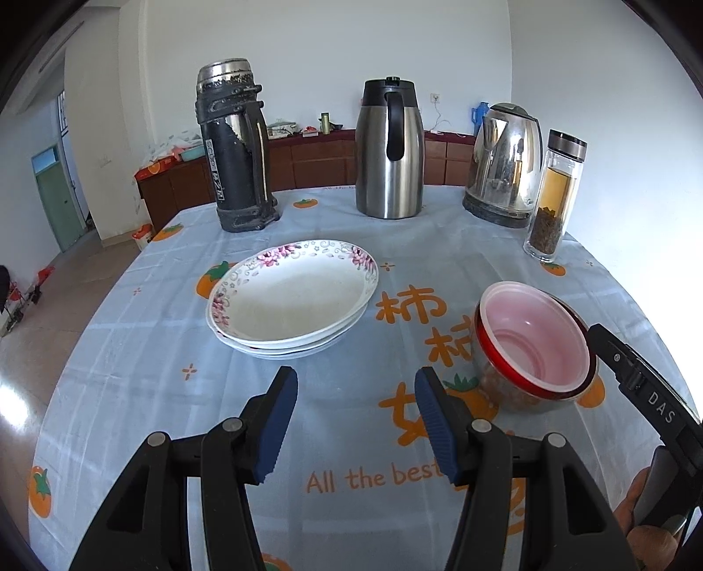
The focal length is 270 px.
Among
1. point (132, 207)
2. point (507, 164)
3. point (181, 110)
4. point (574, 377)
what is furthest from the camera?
point (132, 207)

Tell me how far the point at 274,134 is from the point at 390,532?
2436 mm

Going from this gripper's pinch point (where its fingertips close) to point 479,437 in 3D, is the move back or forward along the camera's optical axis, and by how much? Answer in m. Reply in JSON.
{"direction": "back", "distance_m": 0.062}

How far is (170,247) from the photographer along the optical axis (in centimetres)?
45.4

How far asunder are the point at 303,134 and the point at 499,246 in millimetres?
2037

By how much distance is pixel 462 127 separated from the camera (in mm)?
1986

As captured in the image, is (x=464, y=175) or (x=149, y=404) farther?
(x=464, y=175)

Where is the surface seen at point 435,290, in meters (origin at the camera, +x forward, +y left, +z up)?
(0.321, -0.099, 0.015)

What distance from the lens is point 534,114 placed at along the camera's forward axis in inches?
58.75

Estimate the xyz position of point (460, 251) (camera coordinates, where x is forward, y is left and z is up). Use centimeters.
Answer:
(38.7, -16.3, 7.8)

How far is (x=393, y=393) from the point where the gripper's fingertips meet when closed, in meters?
0.107

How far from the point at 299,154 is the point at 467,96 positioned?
5.370 ft

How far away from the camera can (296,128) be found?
195.9 centimetres

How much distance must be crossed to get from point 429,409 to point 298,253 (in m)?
0.276

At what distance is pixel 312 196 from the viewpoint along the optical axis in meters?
0.583

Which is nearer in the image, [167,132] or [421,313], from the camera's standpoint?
[421,313]

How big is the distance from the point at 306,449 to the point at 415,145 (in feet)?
1.507

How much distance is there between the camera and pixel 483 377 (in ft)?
0.619

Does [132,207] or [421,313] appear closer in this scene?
[421,313]

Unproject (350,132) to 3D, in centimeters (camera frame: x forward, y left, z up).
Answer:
(188.0, 2.9, 137.7)

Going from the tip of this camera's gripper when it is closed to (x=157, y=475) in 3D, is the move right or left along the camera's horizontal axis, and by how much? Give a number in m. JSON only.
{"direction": "left", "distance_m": 0.054}

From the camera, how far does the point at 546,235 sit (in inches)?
13.70

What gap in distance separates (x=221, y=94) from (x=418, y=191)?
0.389 metres

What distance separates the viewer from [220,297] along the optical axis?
0.264 m

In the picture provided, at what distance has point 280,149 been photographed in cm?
180.2

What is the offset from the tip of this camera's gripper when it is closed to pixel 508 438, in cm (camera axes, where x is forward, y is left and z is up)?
(-6.5, -4.8, -0.7)

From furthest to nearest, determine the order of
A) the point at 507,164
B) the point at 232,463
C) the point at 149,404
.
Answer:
the point at 507,164 → the point at 149,404 → the point at 232,463
